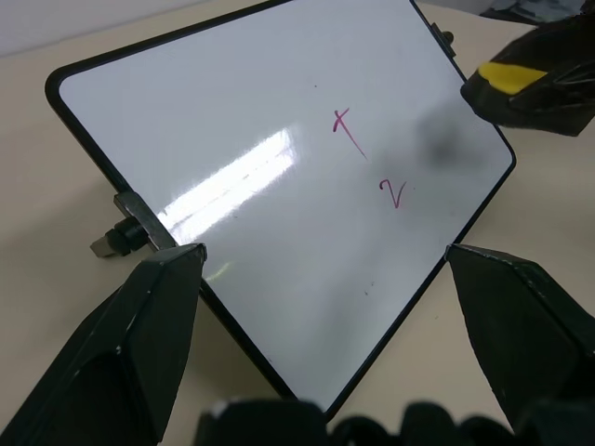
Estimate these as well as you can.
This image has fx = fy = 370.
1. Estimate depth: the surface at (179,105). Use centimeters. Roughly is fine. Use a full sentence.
The range from the camera to the surface at (179,105) is 18 centimeters.
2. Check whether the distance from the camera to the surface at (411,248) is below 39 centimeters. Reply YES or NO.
YES
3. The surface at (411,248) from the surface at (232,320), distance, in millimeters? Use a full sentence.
The vector from the surface at (411,248) to the surface at (232,320) has a length of 122 millimeters.
